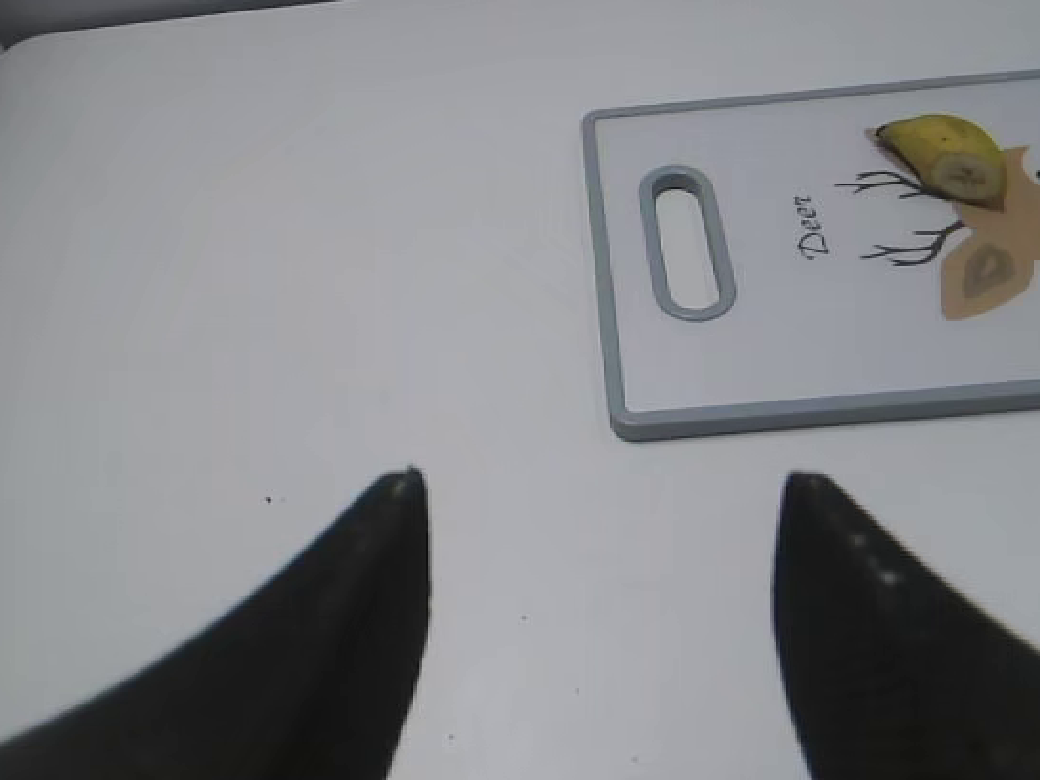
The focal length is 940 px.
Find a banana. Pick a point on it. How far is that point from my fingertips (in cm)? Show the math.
Where the fingertips would meet: at (601, 547), depth ≈ 12.0 cm
Banana: at (951, 153), depth ≈ 47.6 cm
Ahead = object depth - fingertip depth = 47.6 - 12.0 = 35.6 cm
Right of the fingertips ≈ 18.3 cm
Down from the fingertips ≈ -10.3 cm
Straight-line distance = sqrt(ahead^2 + right^2 + down^2) = sqrt(35.6^2 + 18.3^2 + (-10.3)^2) = 41.3 cm
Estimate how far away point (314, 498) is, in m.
0.406
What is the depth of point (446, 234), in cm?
51.2
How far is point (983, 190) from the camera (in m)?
0.480
